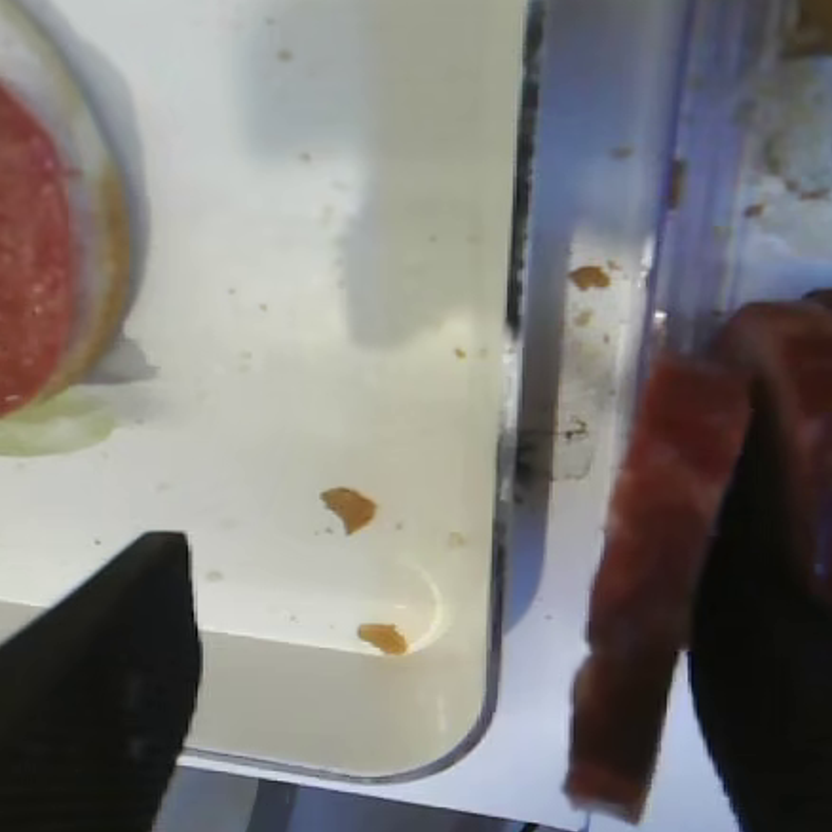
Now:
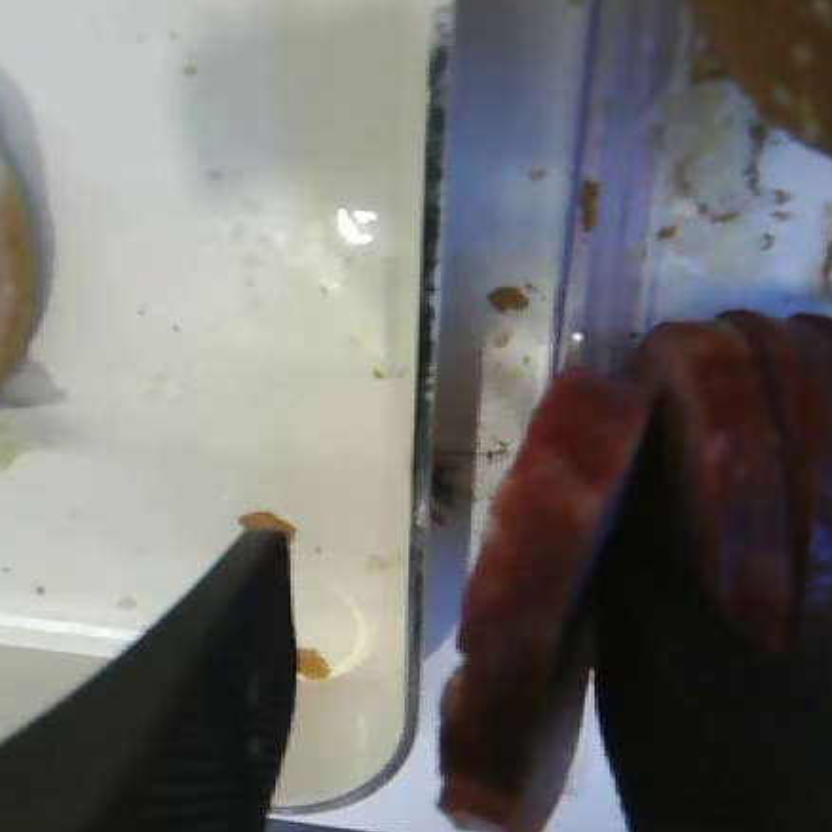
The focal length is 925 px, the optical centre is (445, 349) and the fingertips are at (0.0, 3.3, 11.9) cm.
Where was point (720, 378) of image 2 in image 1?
[812, 360]
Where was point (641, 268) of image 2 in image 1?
[726, 246]
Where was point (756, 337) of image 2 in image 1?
out of view
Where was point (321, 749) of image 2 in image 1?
[396, 721]
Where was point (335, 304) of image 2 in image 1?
[418, 284]
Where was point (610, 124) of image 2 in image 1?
[698, 101]
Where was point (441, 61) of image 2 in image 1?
[537, 36]
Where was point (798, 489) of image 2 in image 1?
out of view
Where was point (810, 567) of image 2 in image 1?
out of view
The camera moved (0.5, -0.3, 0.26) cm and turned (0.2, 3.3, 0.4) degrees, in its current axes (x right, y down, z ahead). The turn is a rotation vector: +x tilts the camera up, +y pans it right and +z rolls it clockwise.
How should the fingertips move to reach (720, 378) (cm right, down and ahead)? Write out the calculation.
Match in image 1: (812, 360)
Lens distortion: small
Corrected for the turn = (812, 360) rotated by (-0.2, -3.3, -0.4) degrees = (752, 361)
Shift in x = 752 - 720 = 32 px
Pixels from centre = 752 - 445 = 307 px
Depth = (focal length * move right - pixels from centre * move ahead) / shift = (925 * 0.5 - 307 * 0.26) / 32 = (462.5 - 79.82) / 32 = 382.68 / 32 = 12.0 cm
Right of the camera = (x - centre x) * depth / focal length = (720 - 445) * 12.0 / 925 = 3.6 cm
Down from the camera = (y - centre y) * depth / focal length = (378 - 349) * 12.0 / 925 = 0.4 cm
From the fingertips = (right, down, depth) - fingertips = (3.6, 0.4, 12.0) - (0.0, 3.3, 11.9) = (3.6, -2.9, 0.1) cm
Between the fingers? no
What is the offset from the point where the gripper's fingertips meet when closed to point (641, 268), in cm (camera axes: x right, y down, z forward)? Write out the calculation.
Match in image 1: (726, 246)
Lens distortion: small
Corrected for the turn = (726, 246) rotated by (-0.2, -3.3, -0.4) degrees = (668, 249)
Shift in x = 668 - 641 = 27 px
Pixels from centre = 668 - 445 = 223 px
Depth = (focal length * move right - pixels from centre * move ahead) / shift = (925 * 0.5 - 223 * 0.26) / 27 = (462.5 - 57.98) / 27 = 404.52 / 27 = 15.0 cm
Right of the camera = (x - centre x) * depth / focal length = (641 - 445) * 15.0 / 925 = 3.2 cm
Down from the camera = (y - centre y) * depth / focal length = (268 - 349) * 15.0 / 925 = -1.3 cm
From the fingertips = (right, down, depth) - fingertips = (3.2, -1.3, 15.0) - (0.0, 3.3, 11.9) = (3.2, -4.6, 3.1) cm
Between the fingers? no
